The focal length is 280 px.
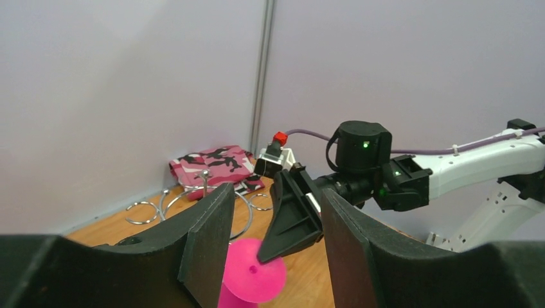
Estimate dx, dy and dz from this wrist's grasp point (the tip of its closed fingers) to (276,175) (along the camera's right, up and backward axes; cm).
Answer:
(0.0, -0.7, -23.1)

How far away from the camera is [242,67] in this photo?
97.7cm

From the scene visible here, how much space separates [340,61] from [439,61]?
0.279 meters

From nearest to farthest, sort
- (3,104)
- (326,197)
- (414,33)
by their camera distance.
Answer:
(326,197) < (3,104) < (414,33)

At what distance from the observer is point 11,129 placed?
20.82 inches

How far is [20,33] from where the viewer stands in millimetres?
489

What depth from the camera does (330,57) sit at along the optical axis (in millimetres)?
886

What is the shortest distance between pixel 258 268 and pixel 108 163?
0.592m

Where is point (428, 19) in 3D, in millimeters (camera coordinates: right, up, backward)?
(389, 355, -707)

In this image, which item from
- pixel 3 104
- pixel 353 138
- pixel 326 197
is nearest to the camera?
pixel 326 197

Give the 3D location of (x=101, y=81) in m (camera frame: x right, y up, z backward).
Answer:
(-0.401, 0.173, -0.625)

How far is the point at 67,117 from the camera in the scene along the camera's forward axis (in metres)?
0.597

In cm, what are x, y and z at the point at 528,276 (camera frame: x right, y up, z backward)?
(2.8, -1.3, -3.1)

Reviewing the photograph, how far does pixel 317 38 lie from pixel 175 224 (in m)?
0.913

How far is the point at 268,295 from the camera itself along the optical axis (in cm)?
28.4

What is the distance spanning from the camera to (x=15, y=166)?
55.4 cm

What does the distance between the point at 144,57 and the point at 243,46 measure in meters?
0.363

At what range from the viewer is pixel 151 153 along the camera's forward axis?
80.9cm

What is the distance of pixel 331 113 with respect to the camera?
94.3 cm

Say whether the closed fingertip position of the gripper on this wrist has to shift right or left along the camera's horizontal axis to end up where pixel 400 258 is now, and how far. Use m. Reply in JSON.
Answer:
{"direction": "right", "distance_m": 0.024}

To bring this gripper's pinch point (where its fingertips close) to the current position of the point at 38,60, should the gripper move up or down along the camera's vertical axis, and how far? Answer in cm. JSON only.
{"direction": "up", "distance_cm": 20.2}

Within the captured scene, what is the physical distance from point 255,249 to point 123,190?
2.005 ft

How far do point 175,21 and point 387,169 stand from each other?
0.645 m

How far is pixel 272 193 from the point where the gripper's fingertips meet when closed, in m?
0.246

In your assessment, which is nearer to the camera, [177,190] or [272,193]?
[272,193]

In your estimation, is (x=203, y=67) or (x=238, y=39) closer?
(x=203, y=67)
